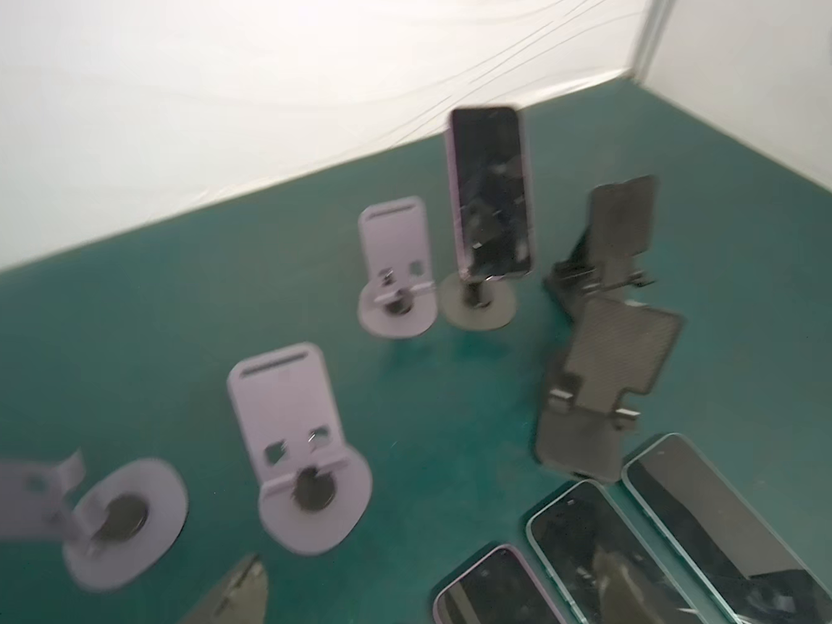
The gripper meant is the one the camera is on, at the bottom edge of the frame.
The Euclidean distance from the gripper fingertips to the phone is 33.9 cm.
With respect to the gripper tips, the lateral displacement of the lilac stand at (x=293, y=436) is 8.7 cm to the left.
Relative to the camera, the lilac stand sits at a depth of 27.4 cm.
